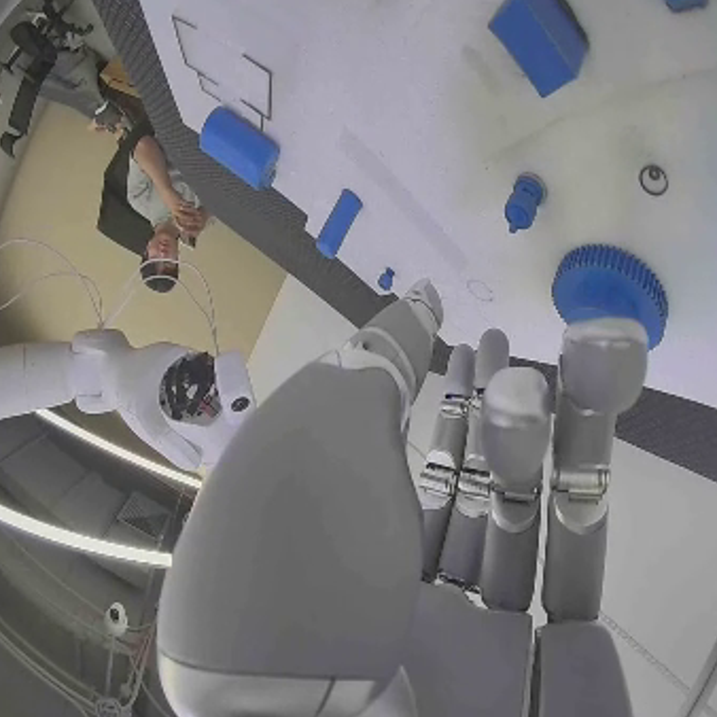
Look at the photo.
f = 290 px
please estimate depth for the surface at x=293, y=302 ~1594 mm
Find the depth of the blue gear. ~96 mm
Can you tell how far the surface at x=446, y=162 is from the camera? ~129 mm
